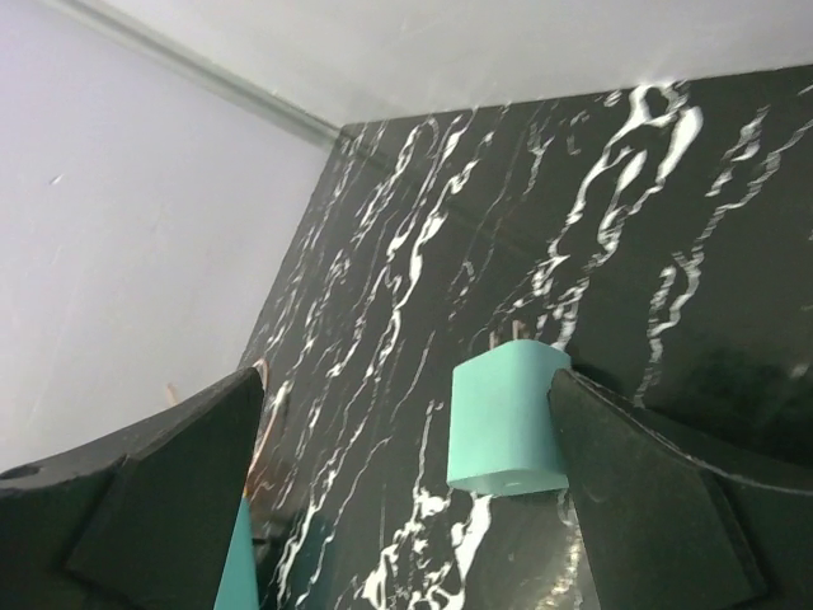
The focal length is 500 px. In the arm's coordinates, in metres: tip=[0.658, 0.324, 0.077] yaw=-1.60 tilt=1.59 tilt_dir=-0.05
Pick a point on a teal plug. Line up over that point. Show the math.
Teal plug: at (503, 451)
Where the gripper would land: (469, 400)
Error right in the image ≈ 0.010 m
Error up in the image ≈ -0.021 m
Image right, in the arm's axes = (cos(yaw), sin(yaw)) = (cos(-1.60), sin(-1.60)) = (-0.029, -1.000)
Image up, in the arm's axes = (-sin(yaw), cos(yaw)) = (1.000, -0.029)
Move = error right × image right + error up × image up = 0.010 × (-0.029, -1.000) + (-0.021) × (1.000, -0.029) = (-0.021, -0.009) m
New position = tip + move = (0.658, 0.324) + (-0.021, -0.009) = (0.637, 0.315) m
Distance to move = √((-0.021)² + (-0.009)²) = 0.023 m
Lined up to begin with (within 0.02 m)? 0.023 ≥ 0.02, so no
